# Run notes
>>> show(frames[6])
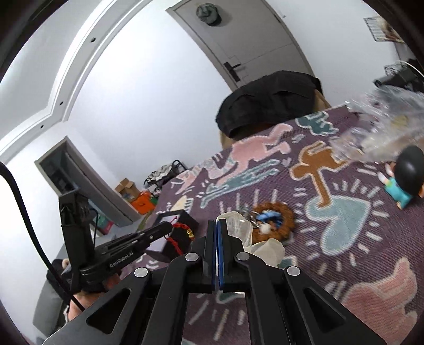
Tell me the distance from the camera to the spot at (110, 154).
It's roughly 2.21 meters from the lens.

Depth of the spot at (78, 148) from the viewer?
2.02 meters.

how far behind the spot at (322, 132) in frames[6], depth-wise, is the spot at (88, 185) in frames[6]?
The spot at (88, 185) in frames[6] is farther by 1.96 meters.

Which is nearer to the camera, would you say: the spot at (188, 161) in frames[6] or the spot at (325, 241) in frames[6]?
The spot at (325, 241) in frames[6] is the nearer one.

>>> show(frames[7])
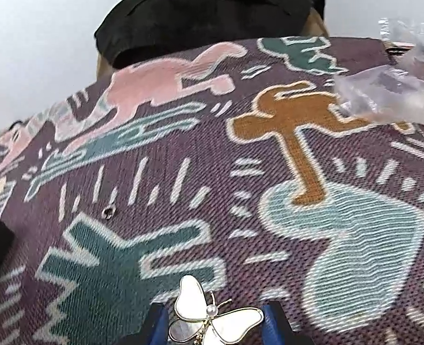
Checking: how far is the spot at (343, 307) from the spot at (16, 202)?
It comes to 0.36 meters.

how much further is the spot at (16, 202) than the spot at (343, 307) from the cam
Looks like 0.17 meters.

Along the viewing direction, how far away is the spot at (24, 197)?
Around 0.30 meters.

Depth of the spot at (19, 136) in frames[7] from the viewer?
Depth: 0.44 meters.

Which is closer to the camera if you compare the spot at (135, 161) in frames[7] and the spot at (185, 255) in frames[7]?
the spot at (185, 255) in frames[7]

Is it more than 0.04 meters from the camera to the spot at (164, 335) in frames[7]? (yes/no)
Yes.

